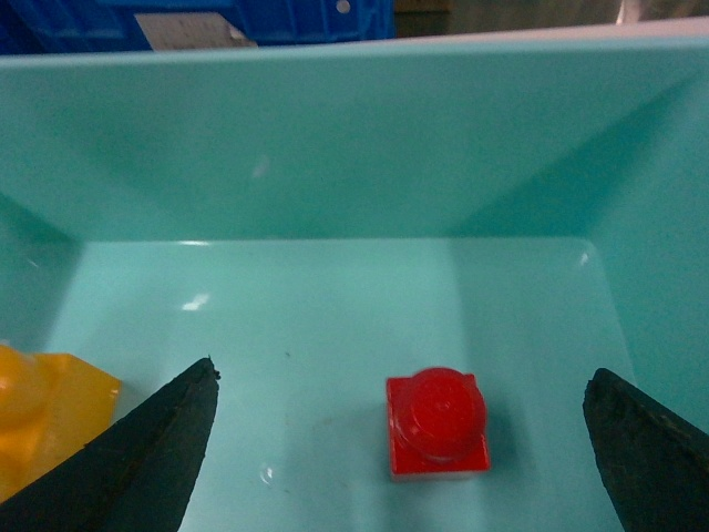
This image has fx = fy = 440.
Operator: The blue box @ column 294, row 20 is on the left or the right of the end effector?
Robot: left
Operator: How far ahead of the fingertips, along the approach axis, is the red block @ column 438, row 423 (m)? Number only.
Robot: 0.009
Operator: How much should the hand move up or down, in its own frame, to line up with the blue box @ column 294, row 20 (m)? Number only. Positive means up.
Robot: 0.071
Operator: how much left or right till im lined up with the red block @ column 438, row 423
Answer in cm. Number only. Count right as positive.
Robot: 1.2
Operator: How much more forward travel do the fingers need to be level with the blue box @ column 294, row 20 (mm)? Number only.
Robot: 323
